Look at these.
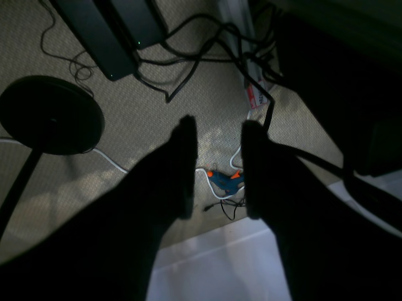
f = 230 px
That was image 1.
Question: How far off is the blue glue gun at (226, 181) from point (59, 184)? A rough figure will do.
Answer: approx. 54 centimeters

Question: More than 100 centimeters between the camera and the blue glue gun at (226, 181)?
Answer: no

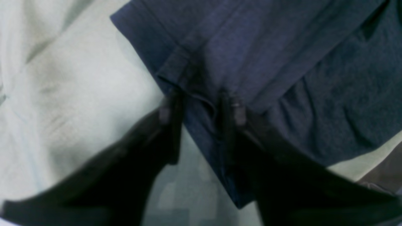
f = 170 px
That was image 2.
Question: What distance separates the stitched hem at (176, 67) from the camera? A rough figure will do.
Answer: approx. 11 centimeters

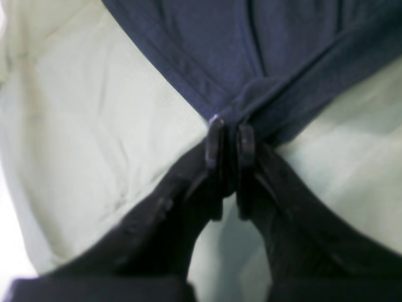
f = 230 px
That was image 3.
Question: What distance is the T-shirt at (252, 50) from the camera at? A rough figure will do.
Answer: approx. 22 centimeters

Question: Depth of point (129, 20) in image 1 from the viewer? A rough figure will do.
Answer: approx. 44 centimeters

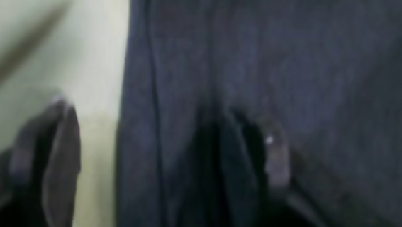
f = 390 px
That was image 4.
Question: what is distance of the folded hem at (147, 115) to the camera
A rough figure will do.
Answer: approx. 12 centimeters

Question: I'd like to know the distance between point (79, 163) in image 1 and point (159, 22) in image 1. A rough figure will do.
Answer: approx. 46 centimeters

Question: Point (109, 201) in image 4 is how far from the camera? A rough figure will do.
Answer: approx. 11 centimeters

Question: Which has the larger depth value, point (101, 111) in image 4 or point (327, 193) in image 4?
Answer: point (101, 111) in image 4

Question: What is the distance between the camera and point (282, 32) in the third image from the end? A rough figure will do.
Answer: approx. 11 centimeters

